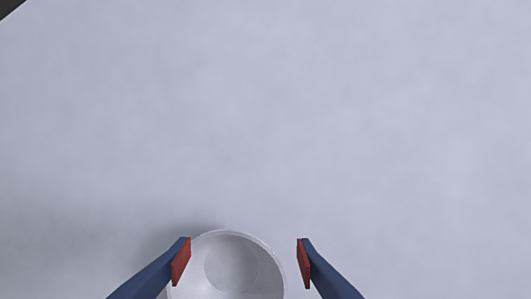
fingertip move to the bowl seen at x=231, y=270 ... Left 14 millimetres, down 52 millimetres, forward 56 millimetres.
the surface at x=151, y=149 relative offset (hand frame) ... Left 85 millimetres, up 55 millimetres, forward 62 millimetres.
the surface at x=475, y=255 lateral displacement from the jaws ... Right 198 millimetres.
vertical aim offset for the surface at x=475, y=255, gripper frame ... Down 35 millimetres.
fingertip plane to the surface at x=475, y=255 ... 60 millimetres.
